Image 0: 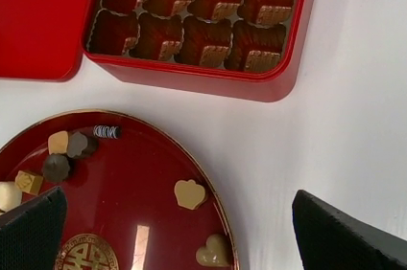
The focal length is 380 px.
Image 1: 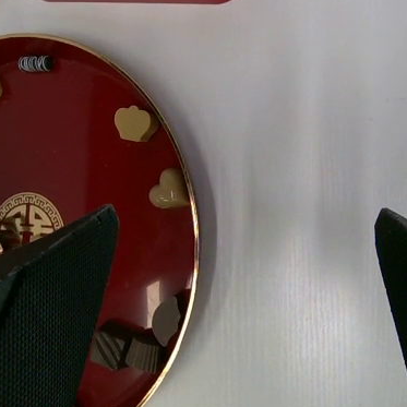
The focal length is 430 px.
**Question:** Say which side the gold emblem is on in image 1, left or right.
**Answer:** Left

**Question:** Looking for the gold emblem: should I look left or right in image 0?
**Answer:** Left

